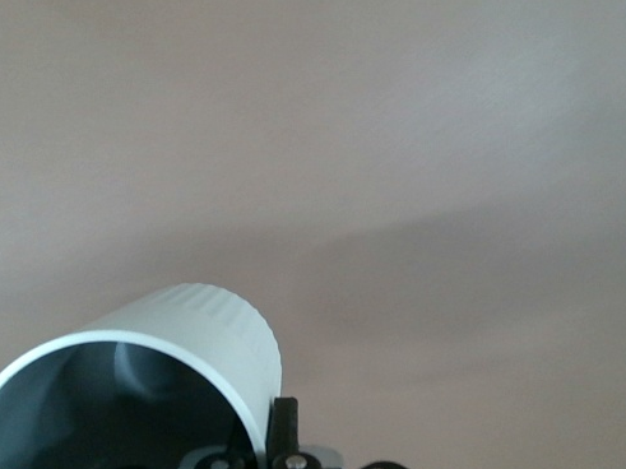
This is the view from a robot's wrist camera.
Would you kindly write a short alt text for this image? A white, open-ended cylinder with a dark interior sits beside black gripper parts in front of a plain beige-grey surface.
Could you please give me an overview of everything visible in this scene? A white cylindrical object is partly in view at the lower left, with its open end and dark interior facing the camera and ridges around its far end. Black parts with screws, which look like part of the gripper, are visible along the bottom edge. The rest of the view is a bare beige-grey surface with soft shadows.
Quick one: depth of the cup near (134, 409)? 198mm
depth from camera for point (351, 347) 338mm
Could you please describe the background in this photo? The background is a plain, smooth beige-grey surface with soft shadows and a faint lighter patch toward the upper right.
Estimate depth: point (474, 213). 324mm
